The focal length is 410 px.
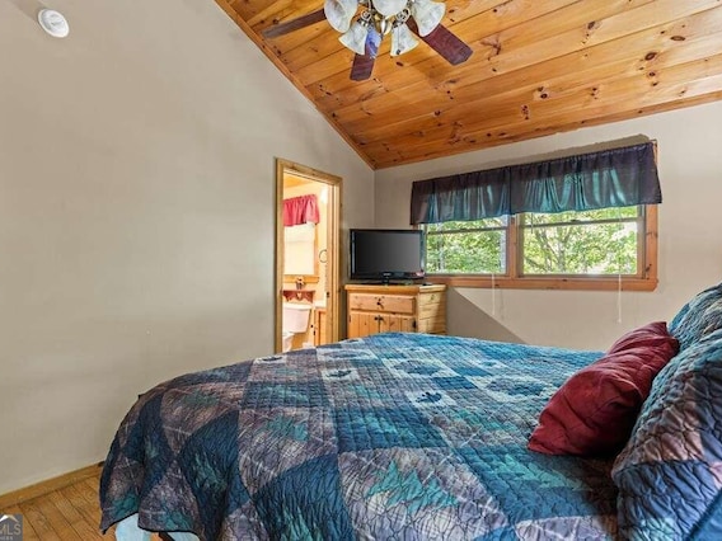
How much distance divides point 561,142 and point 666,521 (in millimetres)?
3301

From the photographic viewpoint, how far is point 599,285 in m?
3.24

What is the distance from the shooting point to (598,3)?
2418 mm

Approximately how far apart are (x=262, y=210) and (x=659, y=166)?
2950 millimetres

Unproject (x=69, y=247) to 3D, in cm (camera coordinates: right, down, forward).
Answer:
(-161, -13, 224)

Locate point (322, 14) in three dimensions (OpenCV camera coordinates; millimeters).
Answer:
(-193, -1263, 2038)

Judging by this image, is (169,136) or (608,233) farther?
(608,233)

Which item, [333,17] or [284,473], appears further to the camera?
[333,17]

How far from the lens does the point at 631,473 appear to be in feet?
2.50

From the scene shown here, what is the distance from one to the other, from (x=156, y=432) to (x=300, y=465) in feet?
2.05

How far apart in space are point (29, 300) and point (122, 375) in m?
0.67

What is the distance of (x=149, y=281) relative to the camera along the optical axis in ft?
8.51

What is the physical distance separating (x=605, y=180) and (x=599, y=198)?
0.45 ft

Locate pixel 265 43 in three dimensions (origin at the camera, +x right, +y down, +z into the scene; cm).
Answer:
(-78, -183, 333)

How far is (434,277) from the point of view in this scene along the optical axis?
13.8 ft

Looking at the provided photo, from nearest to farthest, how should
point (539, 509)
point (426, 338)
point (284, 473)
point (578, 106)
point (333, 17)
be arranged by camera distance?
point (539, 509), point (284, 473), point (333, 17), point (426, 338), point (578, 106)

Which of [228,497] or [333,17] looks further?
[333,17]

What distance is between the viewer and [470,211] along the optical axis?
153 inches

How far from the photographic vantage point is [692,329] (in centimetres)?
132

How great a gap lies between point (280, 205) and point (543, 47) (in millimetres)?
2198

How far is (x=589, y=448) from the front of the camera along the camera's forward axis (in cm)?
97

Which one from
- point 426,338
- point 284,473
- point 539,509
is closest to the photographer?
point 539,509

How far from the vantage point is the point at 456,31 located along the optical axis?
2.82 m
